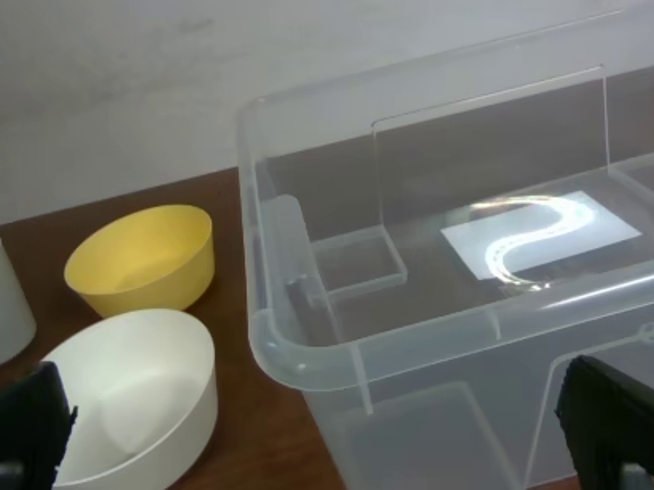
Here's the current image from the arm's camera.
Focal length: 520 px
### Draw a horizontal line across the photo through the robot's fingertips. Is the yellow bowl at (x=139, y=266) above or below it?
Above

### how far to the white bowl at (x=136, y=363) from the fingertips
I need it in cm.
28.1 cm

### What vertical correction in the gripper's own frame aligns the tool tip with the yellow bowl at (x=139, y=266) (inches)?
Down 6.7 in

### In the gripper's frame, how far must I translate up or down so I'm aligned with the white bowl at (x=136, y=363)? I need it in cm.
Down 17.1 cm

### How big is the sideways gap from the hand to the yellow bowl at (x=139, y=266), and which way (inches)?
Left 6.2 in

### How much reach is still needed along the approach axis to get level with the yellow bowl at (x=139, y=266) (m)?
0.305 m

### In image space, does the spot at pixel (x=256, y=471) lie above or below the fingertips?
Below

